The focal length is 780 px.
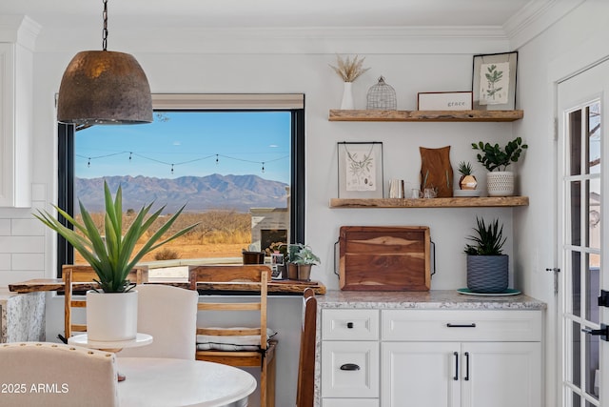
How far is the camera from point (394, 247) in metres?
4.73

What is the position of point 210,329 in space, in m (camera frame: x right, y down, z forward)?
(-0.51, 0.68, 4.20)

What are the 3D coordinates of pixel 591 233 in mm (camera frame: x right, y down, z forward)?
(1297, 133, 3504)

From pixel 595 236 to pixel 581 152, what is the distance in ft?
1.41

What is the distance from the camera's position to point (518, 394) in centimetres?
416

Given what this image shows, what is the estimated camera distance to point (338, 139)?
4.77 metres

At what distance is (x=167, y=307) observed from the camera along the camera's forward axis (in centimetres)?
340

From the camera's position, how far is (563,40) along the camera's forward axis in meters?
3.85

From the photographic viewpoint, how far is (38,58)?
475 centimetres

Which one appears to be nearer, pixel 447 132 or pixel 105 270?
pixel 105 270

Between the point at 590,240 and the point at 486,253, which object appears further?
the point at 486,253

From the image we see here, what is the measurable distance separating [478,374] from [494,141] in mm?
1443

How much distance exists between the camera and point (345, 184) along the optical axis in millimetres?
4746

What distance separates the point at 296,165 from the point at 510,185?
1299 millimetres

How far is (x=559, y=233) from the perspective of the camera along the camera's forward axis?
390 cm

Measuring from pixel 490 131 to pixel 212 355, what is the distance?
7.04ft

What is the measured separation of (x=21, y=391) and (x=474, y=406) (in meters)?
2.87

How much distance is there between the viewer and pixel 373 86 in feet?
15.5

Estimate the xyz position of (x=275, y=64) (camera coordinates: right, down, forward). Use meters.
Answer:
(-0.18, -0.85, 4.77)

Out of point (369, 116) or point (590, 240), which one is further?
point (369, 116)

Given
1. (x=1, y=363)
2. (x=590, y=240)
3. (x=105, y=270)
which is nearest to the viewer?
(x=1, y=363)

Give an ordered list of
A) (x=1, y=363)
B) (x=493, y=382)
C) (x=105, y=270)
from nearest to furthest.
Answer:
(x=1, y=363), (x=105, y=270), (x=493, y=382)

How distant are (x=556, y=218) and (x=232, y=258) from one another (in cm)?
199
